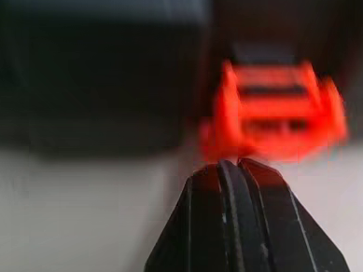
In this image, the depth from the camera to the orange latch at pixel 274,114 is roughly 80 mm.
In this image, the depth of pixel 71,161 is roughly 105 mm.
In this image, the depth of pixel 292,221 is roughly 64 mm.
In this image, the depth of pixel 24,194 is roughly 101 mm.
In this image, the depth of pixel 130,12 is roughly 67 mm.
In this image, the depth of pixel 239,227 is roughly 62 mm.
